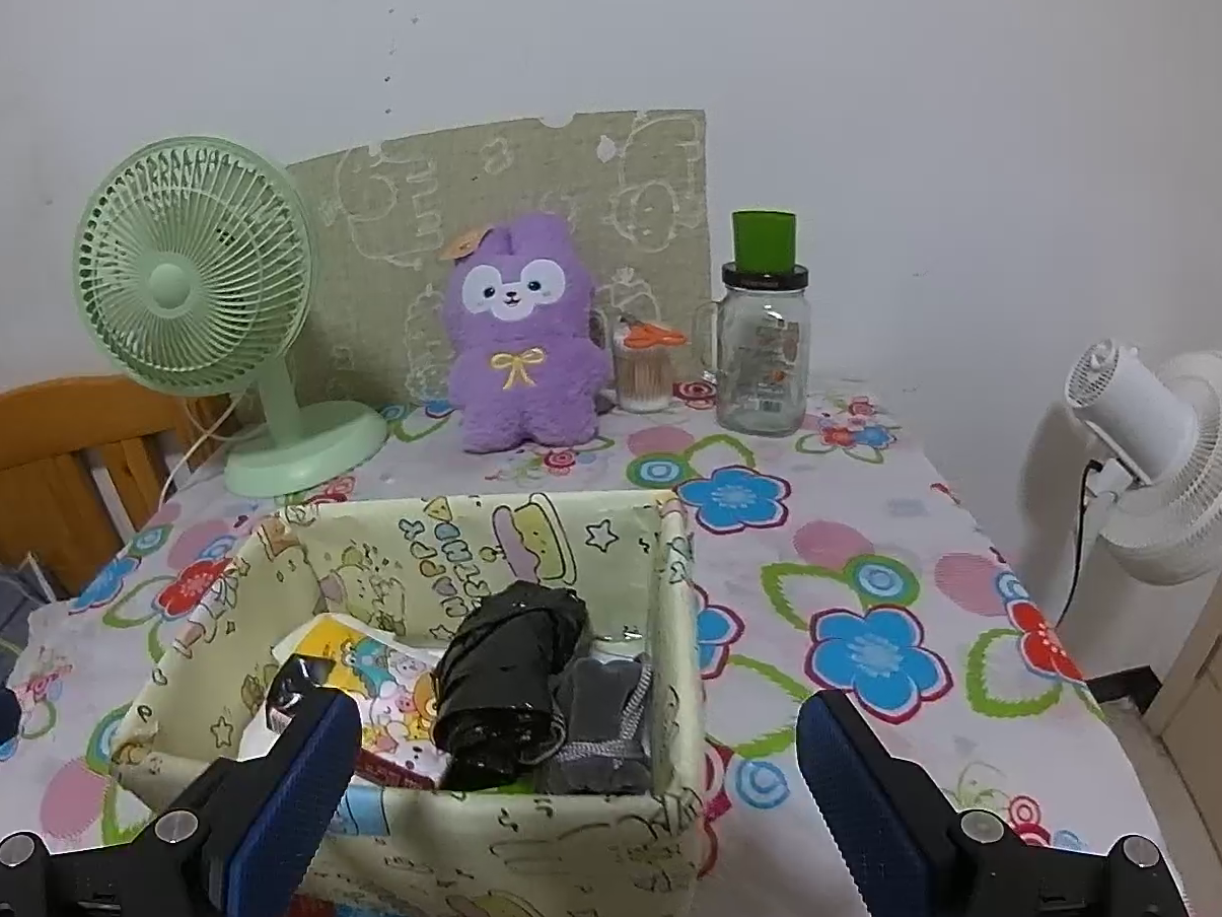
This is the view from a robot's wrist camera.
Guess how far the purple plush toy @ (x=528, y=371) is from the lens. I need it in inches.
19.5
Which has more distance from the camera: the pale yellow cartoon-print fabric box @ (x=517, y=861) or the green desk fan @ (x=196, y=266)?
green desk fan
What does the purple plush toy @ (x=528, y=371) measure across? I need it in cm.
12.2
